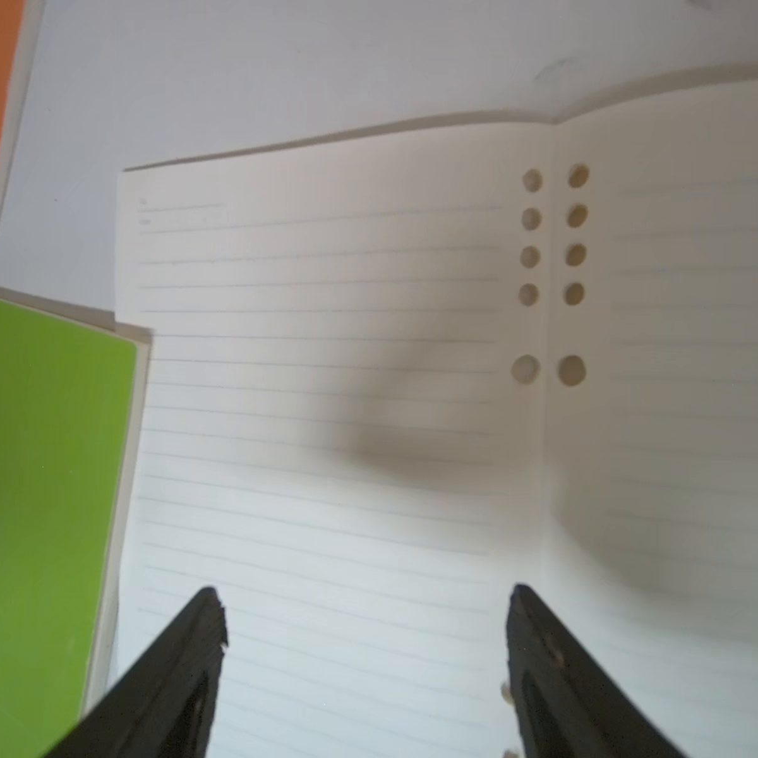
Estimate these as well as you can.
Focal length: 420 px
> How far in front of the tool tip does the green cover near (8, 385) sit along the approach axis, ignoring sideways offset? Report lengths in inches. A rough figure will do.
4 inches
> How far left or right, up or down, and forward or back must the fingertips move to reach the lined page near (319, 275)? Report lengths in inches. A rough figure will do.
0 inches to the left, 2 inches up, 3 inches forward
> How far in the gripper's pointing direction does the notebook near (577, 356) lie beyond the fingertips? Report lengths in inches. A rough figure will do.
2 inches
> In the left-right direction, how far is the green cover near (8, 385) from the fingers? Report lengths in inches. A rough figure will do.
6 inches to the left
> Using the camera on the wrist, should the hand be nudged up or down to point right at the notebook near (577, 356)?
up
